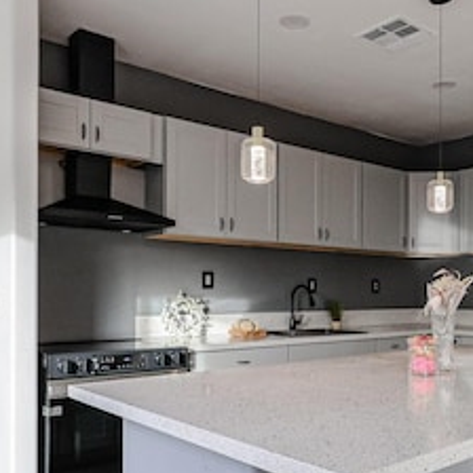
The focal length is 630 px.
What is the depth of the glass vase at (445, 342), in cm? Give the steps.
Opposite edges: (444, 312), (444, 371)
Actual size ≈ 21.3 cm
Apparent size = 371 − 312 = 59 px
Depth = focal length × actual size ÷ apparent size = 630 × 21.3 ÷ 59 = 227.4 cm
